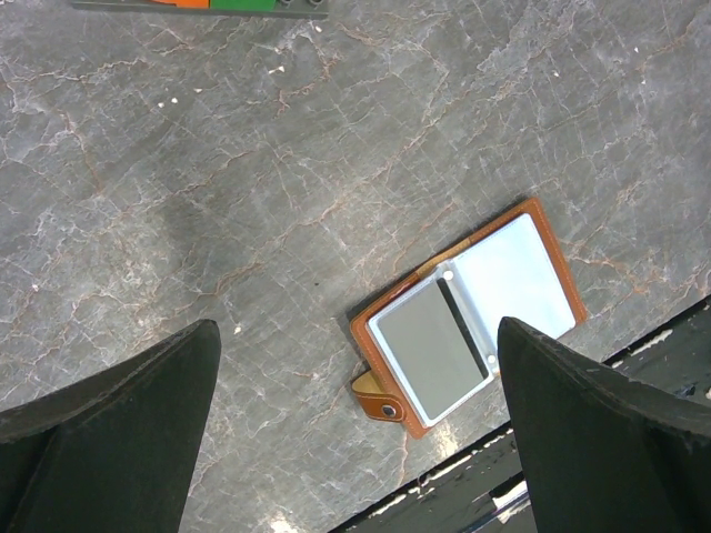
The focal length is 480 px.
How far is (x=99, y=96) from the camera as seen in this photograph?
245 mm

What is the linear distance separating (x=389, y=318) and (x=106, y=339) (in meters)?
0.163

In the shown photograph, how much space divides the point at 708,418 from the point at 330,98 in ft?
0.824

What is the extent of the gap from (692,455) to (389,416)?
0.259 m

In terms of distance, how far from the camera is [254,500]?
30.9 cm

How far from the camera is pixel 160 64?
0.824 feet

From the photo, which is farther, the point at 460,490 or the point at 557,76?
the point at 460,490

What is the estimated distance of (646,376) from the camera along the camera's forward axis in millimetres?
398

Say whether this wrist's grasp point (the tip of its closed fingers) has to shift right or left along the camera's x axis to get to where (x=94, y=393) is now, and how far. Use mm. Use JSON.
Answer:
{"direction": "left", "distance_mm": 48}

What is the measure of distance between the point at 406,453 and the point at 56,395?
0.941 feet

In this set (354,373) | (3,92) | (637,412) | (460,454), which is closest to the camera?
(637,412)

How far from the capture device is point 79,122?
0.802ft

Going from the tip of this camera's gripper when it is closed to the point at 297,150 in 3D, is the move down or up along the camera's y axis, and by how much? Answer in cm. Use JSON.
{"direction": "up", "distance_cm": 8.6}

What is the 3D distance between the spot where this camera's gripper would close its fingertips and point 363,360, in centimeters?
17.2

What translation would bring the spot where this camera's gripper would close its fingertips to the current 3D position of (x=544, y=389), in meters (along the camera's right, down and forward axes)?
(0.043, 0.009, -0.040)

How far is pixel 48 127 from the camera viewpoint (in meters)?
0.241

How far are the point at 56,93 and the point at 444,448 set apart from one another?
32.4 cm

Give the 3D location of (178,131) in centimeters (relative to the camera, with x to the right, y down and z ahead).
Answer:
(-9.5, -7.3, 25.9)

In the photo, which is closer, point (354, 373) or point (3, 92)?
point (3, 92)

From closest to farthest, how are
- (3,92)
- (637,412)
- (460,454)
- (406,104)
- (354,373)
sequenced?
(637,412)
(3,92)
(406,104)
(354,373)
(460,454)

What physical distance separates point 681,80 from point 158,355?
16.40 inches

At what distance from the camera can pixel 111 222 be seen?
0.257 m

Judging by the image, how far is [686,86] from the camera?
0.360 meters

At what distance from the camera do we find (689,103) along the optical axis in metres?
0.364

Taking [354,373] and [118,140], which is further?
[354,373]

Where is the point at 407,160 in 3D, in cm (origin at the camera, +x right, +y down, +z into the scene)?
(3.2, -6.6, 30.2)

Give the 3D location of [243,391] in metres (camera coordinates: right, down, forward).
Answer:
(-0.068, 0.077, 0.294)
